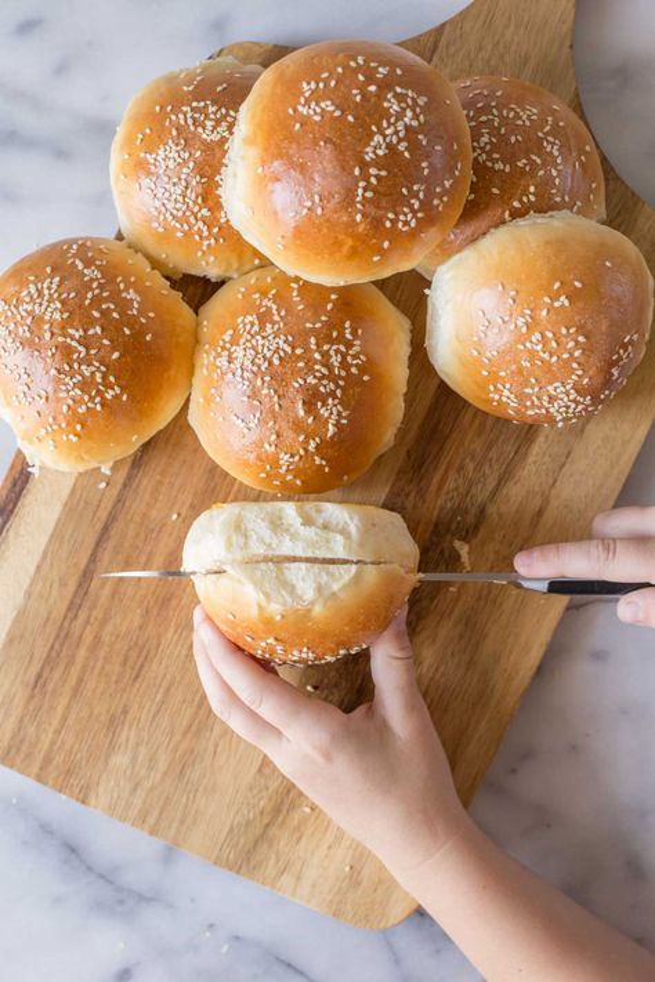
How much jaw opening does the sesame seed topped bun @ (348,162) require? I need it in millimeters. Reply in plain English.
About 98 millimeters, judging by the image.
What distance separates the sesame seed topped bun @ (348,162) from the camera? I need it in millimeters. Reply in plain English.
Around 530 millimeters.
